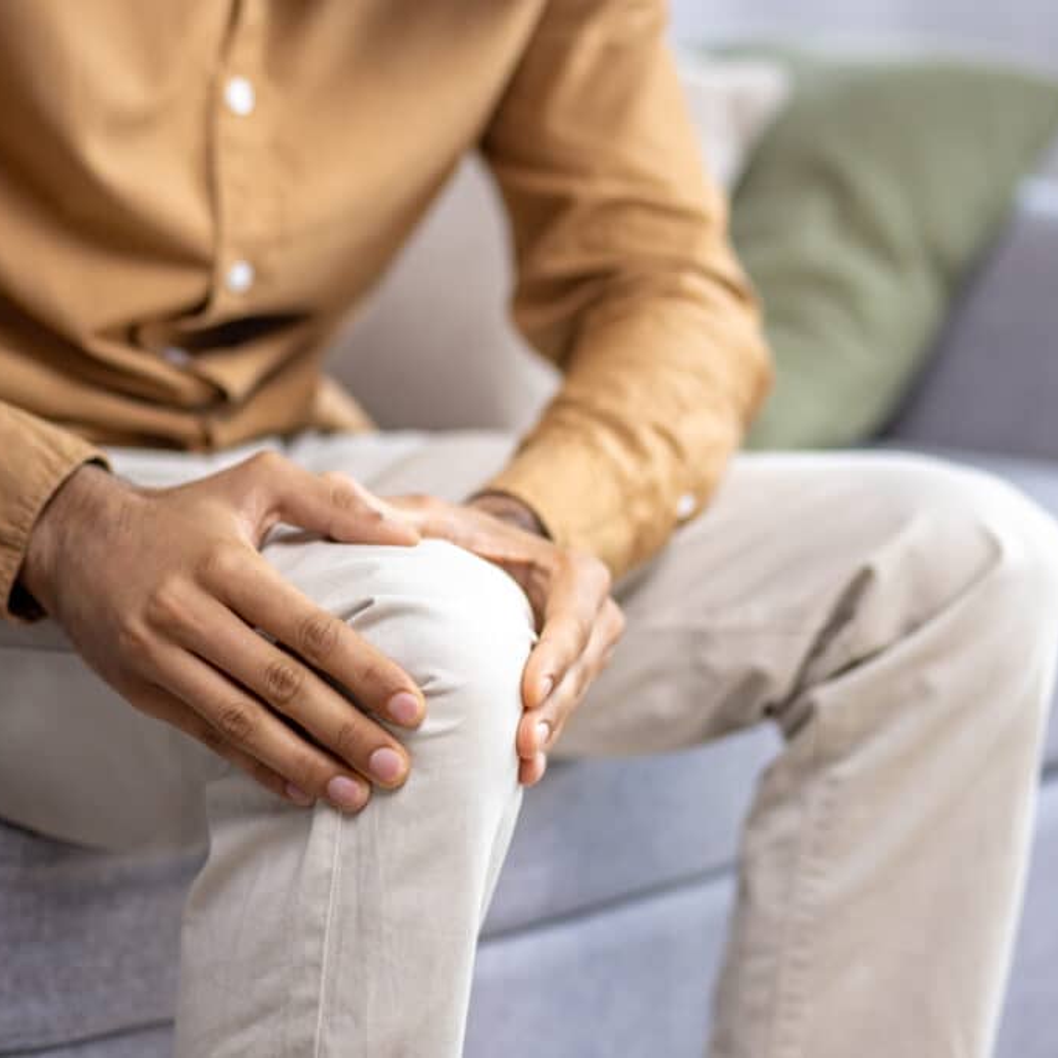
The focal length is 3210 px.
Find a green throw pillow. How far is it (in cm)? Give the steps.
Position in the image: (877, 220)
Edges: (772, 446), (953, 59)
Span in pixels = √((953 − 772)² + (446 − 59)²) = 427 px
Physical span ≈ 33.0 cm
Distance from the camera = focal length × physical span ÷ span in pixels = 3210 × 33.0 ÷ 427 = 248.1 cm
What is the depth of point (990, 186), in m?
2.487
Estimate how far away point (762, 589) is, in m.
1.634
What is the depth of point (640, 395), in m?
1.687
